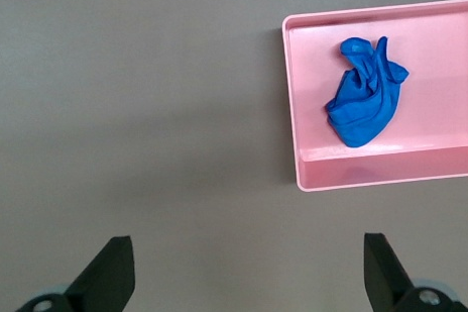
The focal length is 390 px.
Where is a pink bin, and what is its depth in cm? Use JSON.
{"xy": [459, 123], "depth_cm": 62.4}
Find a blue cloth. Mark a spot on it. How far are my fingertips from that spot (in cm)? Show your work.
Where the fingertips would meet: pixel (249, 241), depth ≈ 16.4 cm
Blue cloth: pixel (363, 107), depth ≈ 58.8 cm
Forward = object depth - fingertip depth = 58.8 - 16.4 = 42.4 cm
Right of the fingertips ≈ 14.4 cm
Down from the fingertips ≈ -4.8 cm
Straight-line distance = sqrt(forward^2 + right^2 + down^2) = sqrt(42.4^2 + 14.4^2 + (-4.8)^2) = 45.0 cm
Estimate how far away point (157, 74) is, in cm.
61.8
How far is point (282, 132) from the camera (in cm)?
63.1
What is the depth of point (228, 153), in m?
0.637
